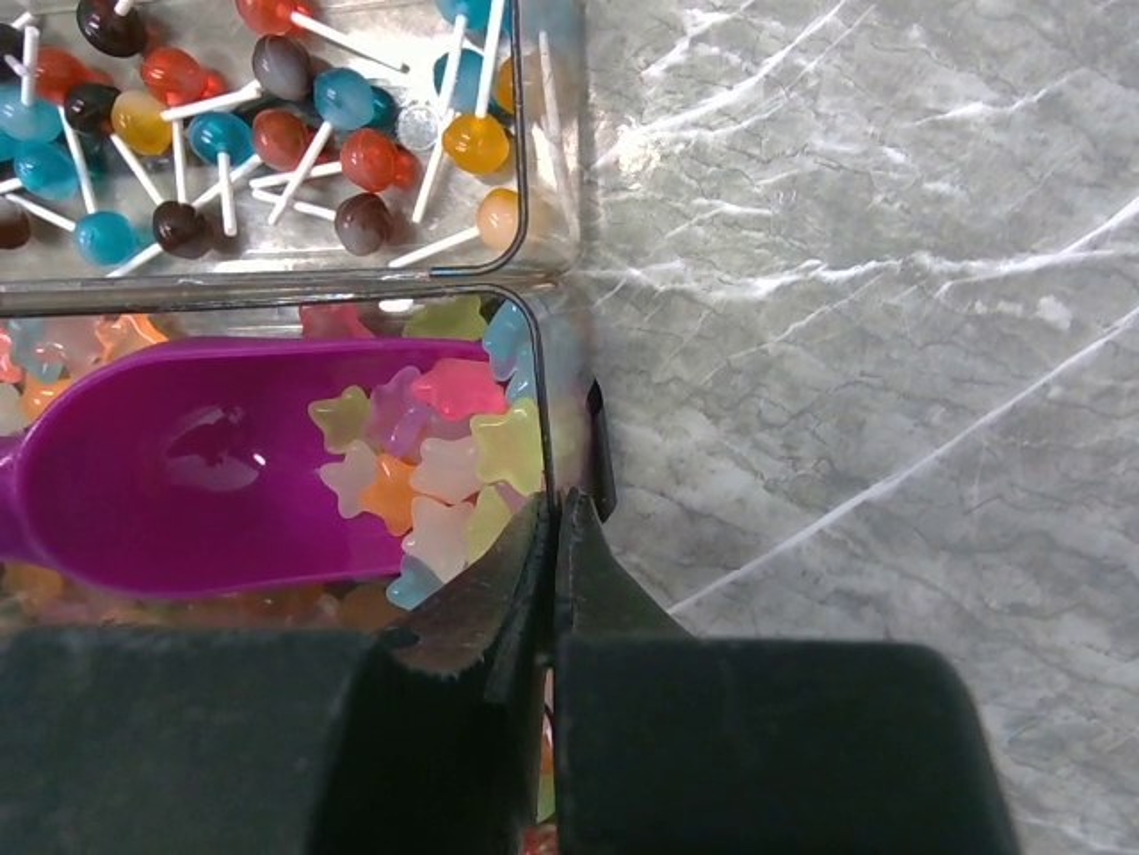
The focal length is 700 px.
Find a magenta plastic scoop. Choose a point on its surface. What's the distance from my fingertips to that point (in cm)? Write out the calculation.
Where the fingertips would meet: at (558, 511), depth ≈ 14.9 cm
Magenta plastic scoop: at (164, 481), depth ≈ 16.2 cm
Ahead = object depth - fingertip depth = 16.2 - 14.9 = 1.3 cm
Right of the fingertips ≈ -9.2 cm
Down from the fingertips ≈ -0.5 cm
Total distance = √(ahead² + right² + down²) = √(1.3² + (-9.2)² + (-0.5)²) = 9.3 cm
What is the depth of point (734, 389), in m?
0.177
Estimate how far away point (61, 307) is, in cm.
18.8
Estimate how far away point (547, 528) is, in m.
0.121
